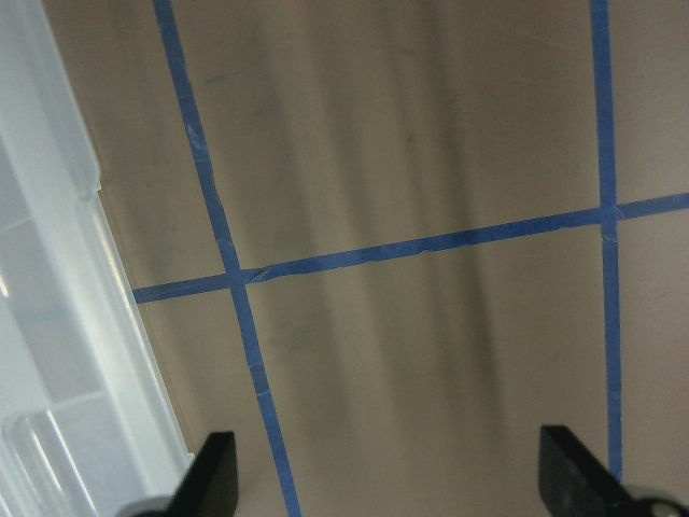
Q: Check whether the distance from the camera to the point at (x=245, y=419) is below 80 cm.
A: Yes.
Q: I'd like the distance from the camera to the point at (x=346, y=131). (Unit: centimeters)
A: Approximately 29.3 cm.
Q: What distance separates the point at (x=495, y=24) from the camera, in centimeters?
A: That's 27.7 cm.
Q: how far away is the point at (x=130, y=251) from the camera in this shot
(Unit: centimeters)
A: That's 31.2 cm.
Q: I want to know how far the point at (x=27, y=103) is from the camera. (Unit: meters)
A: Estimated at 0.283 m.
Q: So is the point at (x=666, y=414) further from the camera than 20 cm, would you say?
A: Yes.
